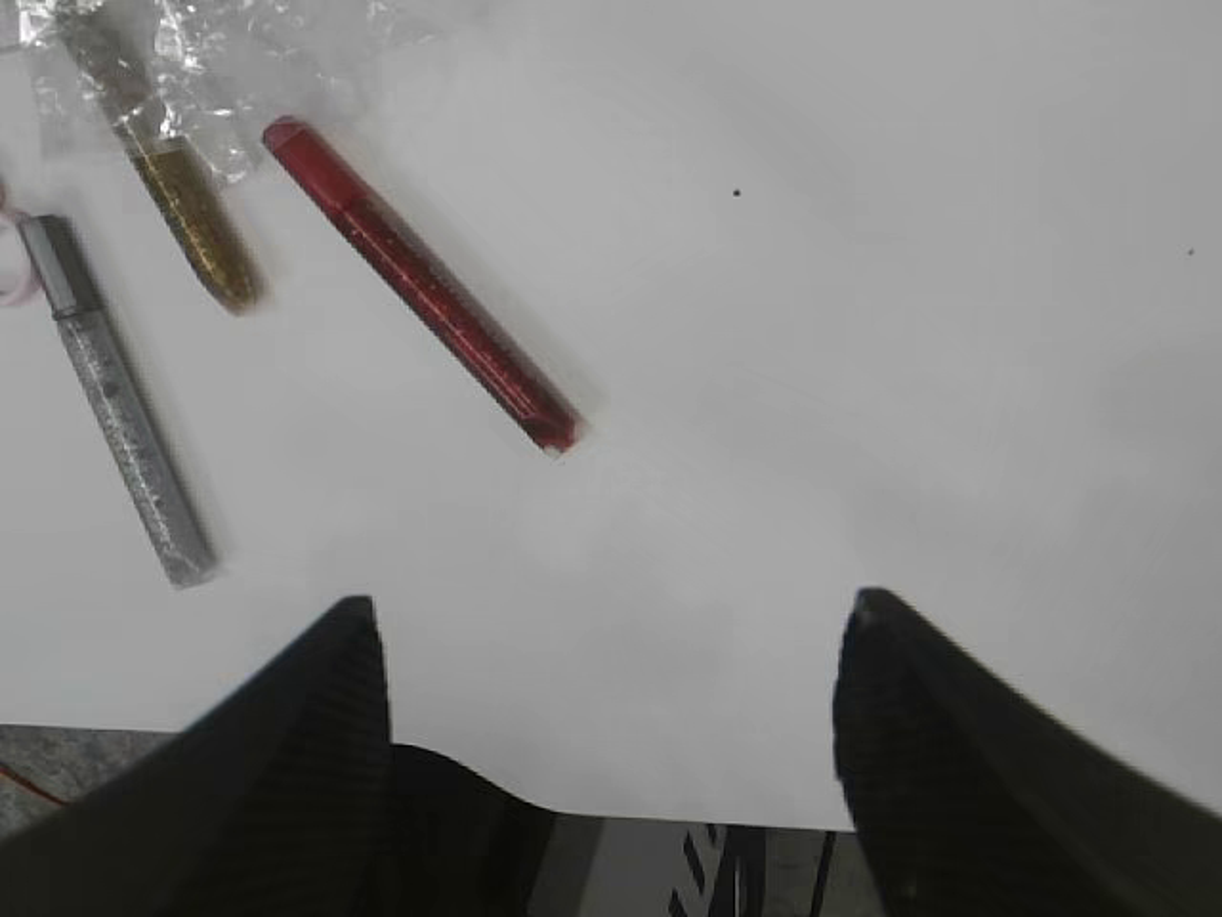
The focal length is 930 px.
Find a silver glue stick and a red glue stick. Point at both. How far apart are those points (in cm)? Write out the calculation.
Silver glue stick: at (117, 402), depth ≈ 31.0 cm
Red glue stick: at (422, 285), depth ≈ 28.1 cm
Gap in the image plane ≈ 11.1 cm
Depth gap = 31.0 − 28.1 = 2.9 cm
Total distance = √(gap in the image plane² + depth gap²) = √(11.1² + 2.9²) = 11.5 cm
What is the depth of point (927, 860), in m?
0.091
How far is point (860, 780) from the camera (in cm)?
10.9
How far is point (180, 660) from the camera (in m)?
0.346
